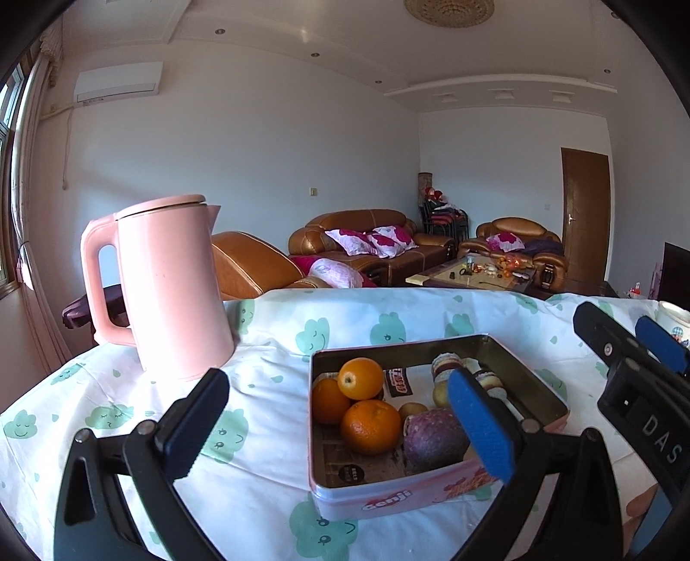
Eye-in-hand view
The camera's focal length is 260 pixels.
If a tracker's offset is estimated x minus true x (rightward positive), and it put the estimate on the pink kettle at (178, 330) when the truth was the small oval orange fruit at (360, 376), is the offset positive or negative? negative
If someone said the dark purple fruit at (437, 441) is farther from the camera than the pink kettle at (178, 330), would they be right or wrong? wrong
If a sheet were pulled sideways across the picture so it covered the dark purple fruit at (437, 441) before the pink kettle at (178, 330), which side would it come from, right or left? right
